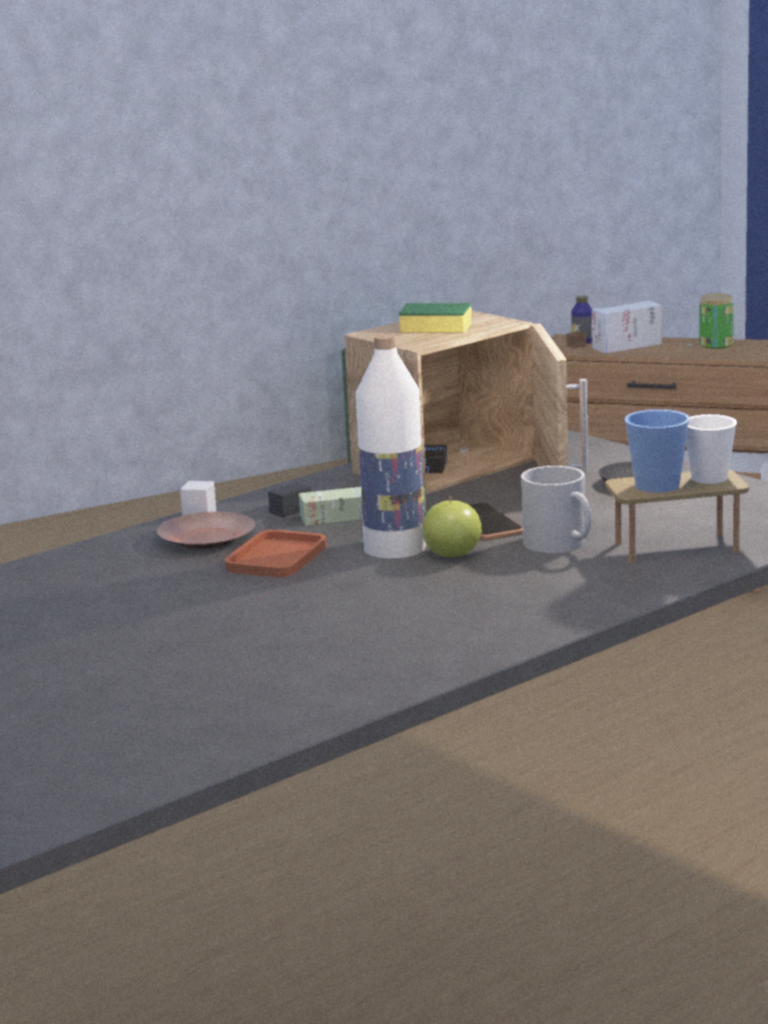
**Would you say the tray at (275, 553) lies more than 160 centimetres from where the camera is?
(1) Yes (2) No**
1

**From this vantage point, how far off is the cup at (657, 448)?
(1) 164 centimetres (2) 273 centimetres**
2

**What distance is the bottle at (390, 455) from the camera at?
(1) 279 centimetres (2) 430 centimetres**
1

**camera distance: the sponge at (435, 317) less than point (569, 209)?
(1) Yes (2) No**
1

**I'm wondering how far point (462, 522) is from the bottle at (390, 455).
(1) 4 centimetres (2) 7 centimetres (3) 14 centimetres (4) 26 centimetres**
3

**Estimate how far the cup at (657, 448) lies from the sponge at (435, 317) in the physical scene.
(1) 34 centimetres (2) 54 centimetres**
2

